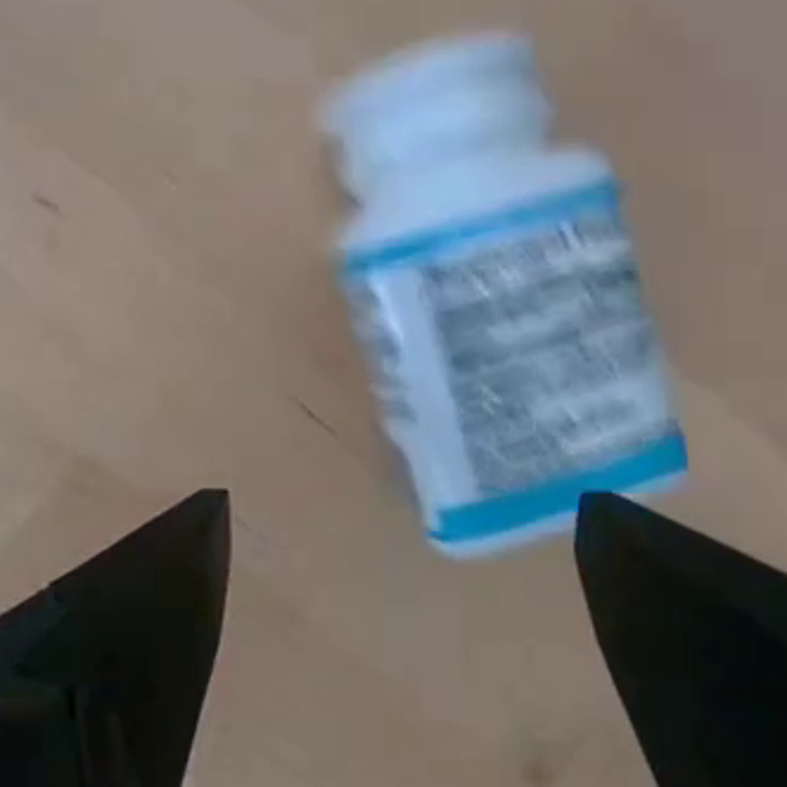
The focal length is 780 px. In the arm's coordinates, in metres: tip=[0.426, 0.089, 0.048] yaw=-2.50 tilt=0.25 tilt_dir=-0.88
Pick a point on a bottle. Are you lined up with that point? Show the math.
Bottle: pixel (484, 266)
Where the gripper would land: (393, 445)
Error right in the picture: about 0.014 m
Error up in the picture: about 0.037 m
Picture right, in the arm's axes = (cos(yaw), sin(yaw)) = (cos(-2.50), sin(-2.50)) = (-0.801, -0.598)
Picture up, in the arm's axes = (-sin(yaw), cos(yaw)) = (0.598, -0.801)
Move = error right * picture right + error up * picture up = 0.014 * (-0.801, -0.598) + 0.037 * (0.598, -0.801) = (0.011, -0.038) m
New position = tip + move = (0.426, 0.089) + (0.011, -0.038) = (0.437, 0.051) m
Length of the move = sqrt(0.011^2 + (-0.038)^2) = 0.040 m
Lined up (within 0.02 m)? 0.040 >= 0.02, so no
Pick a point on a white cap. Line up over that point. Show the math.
White cap: pixel (449, 93)
Where the gripper would land: (393, 445)
Error right in the picture: about 0.009 m
Error up in the picture: about 0.068 m
Picture right, in the arm's axes = (cos(yaw), sin(yaw)) = (cos(-2.50), sin(-2.50)) = (-0.801, -0.598)
Picture up, in the arm's axes = (-sin(yaw), cos(yaw)) = (0.598, -0.801)
Move = error right * picture right + error up * picture up = 0.009 * (-0.801, -0.598) + 0.068 * (0.598, -0.801) = (0.033, -0.060) m
New position = tip + move = (0.426, 0.089) + (0.033, -0.060) = (0.459, 0.029) m
Length of the move = sqrt(0.033^2 + (-0.060)^2) = 0.068 m
Already lined up (within 0.02 m)? 0.068 >= 0.02, so no
